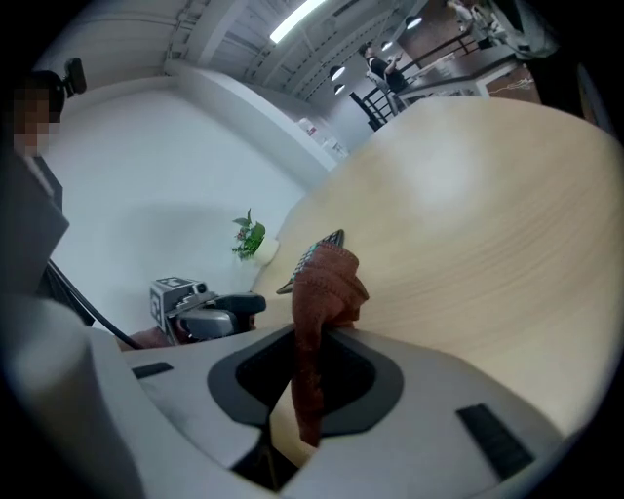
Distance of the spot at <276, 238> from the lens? The camera is 786mm from the spot at <276, 238>.
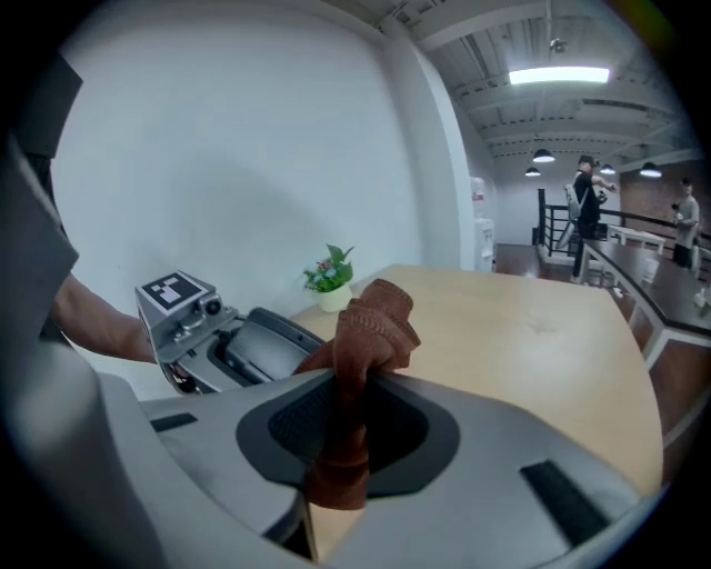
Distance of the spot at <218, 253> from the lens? The camera is 431mm from the spot at <218, 253>.
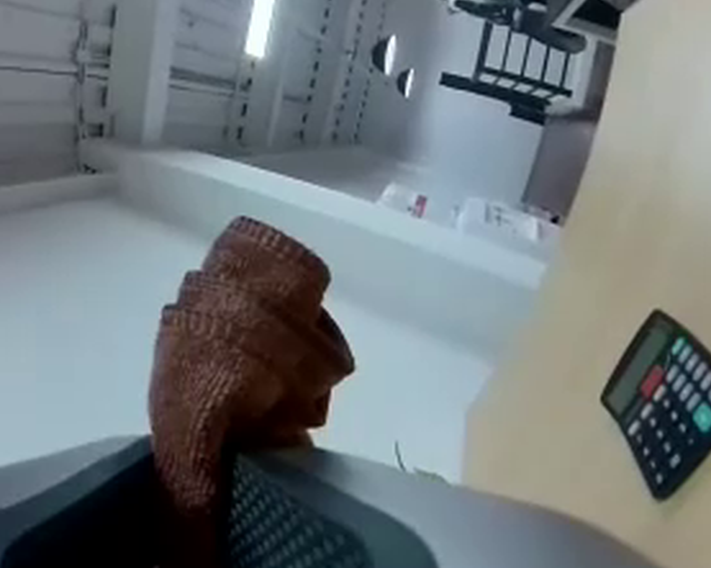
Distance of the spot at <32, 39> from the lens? The camera is 1192mm from the spot at <32, 39>.
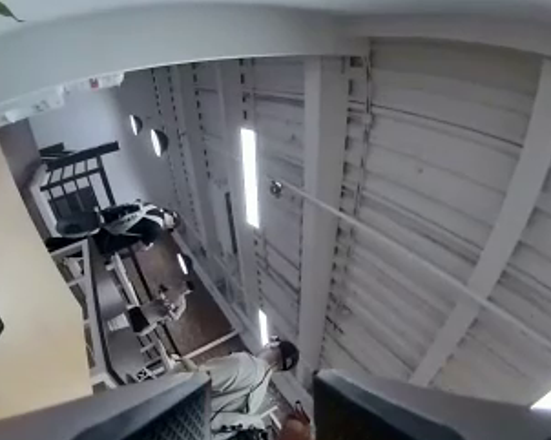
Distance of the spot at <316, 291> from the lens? The camera is 3361mm from the spot at <316, 291>.
